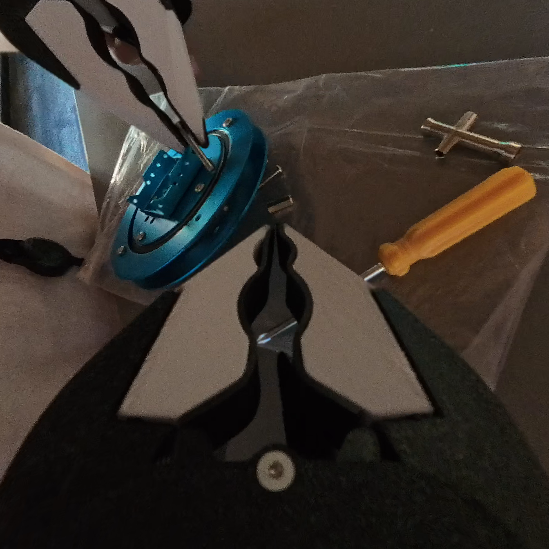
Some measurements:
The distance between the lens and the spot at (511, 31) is 166 mm.
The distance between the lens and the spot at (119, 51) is 216 mm.
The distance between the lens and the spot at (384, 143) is 180 mm.
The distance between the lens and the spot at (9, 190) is 249 mm.
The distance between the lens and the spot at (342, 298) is 92 mm.
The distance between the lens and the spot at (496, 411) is 64 mm.
